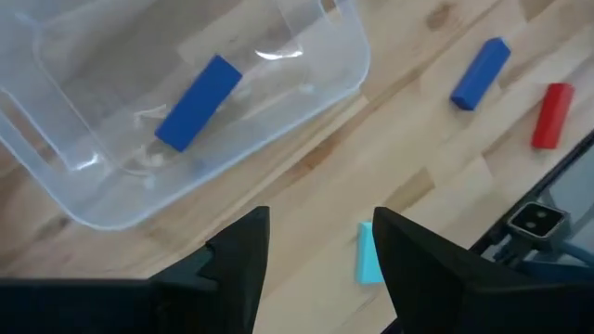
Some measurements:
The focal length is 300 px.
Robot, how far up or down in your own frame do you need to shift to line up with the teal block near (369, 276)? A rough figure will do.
163 mm down

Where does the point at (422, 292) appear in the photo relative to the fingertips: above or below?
Below

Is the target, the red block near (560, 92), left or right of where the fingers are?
Right

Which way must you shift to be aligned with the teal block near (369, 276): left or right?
Right

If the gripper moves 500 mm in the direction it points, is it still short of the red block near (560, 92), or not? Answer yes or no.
No

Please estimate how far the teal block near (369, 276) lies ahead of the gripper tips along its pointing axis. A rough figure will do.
About 168 mm

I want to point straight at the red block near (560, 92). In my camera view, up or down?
Up

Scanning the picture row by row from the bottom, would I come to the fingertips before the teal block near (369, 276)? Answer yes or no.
No

